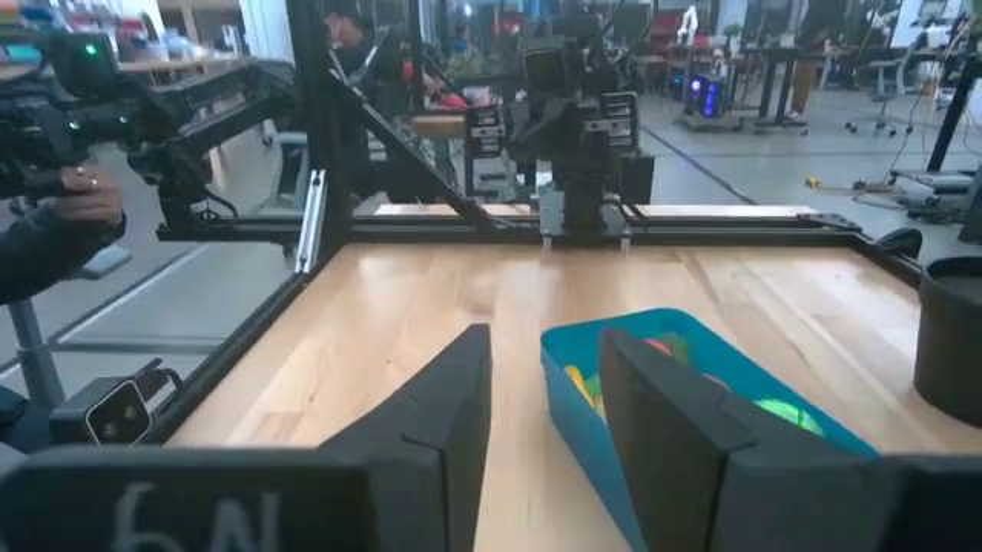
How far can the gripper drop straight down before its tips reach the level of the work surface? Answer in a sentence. I'd estimate 21.0 cm.
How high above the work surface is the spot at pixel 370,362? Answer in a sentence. Its height is 0.0 cm.
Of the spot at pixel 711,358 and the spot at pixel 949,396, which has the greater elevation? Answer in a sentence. It's the spot at pixel 711,358.
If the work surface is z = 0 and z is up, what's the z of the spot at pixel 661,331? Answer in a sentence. Its height is 5.6 cm.
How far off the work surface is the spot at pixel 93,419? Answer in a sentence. Its height is 5.1 cm.
